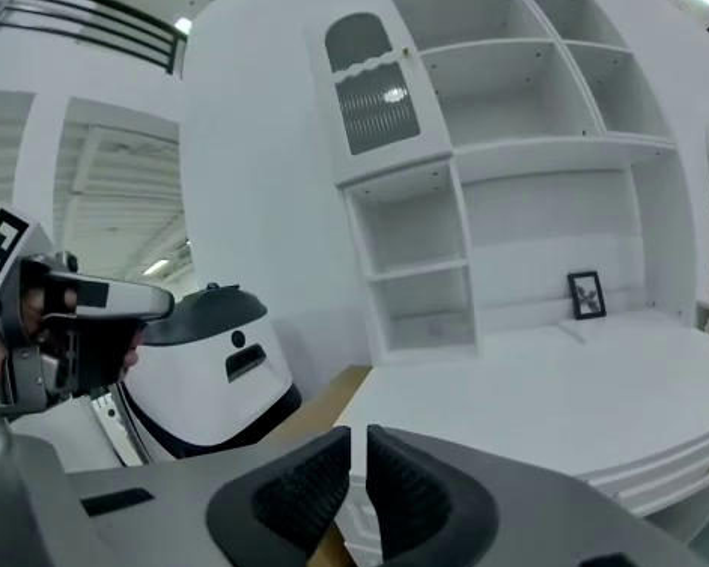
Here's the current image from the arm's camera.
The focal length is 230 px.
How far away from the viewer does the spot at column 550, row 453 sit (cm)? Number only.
19.3

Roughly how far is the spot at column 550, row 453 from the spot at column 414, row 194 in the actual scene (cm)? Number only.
74.5

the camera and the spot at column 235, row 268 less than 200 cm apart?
Yep.

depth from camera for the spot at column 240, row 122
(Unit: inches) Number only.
41.1

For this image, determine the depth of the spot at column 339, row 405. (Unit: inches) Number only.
23.6

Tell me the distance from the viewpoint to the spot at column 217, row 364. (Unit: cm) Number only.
55.9

